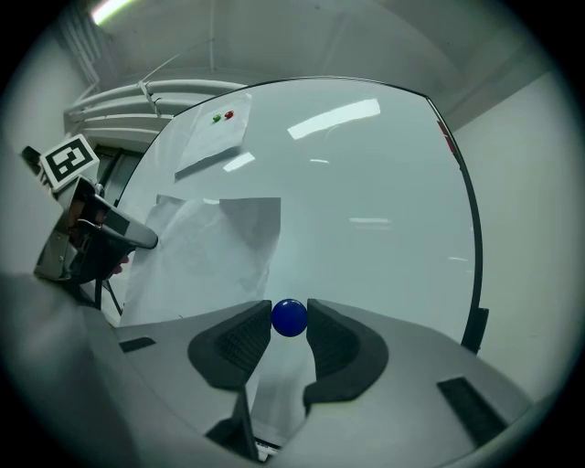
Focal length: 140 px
1. what depth is the round blue magnet near x=290, y=317 at
No need to be exact. Reply in plain English.
Looks like 10 centimeters.
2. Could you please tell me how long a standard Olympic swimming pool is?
50 metres
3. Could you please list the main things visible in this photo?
Gripper jaws, blue ball-like object, whiteboard, paper sheets, black-and-white marker tag, red and green items
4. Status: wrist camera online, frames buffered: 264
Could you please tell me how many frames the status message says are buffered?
The status message says 264 frames are buffered.
5. How far is the spot at pixel x=366, y=194 from me, looking through this camera? No need to be exact. Reply in plain English.
It's 17 centimeters away.
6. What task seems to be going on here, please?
Placing or removing a round object at a whiteboard
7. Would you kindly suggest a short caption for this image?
Gripper at work before a whiteboard
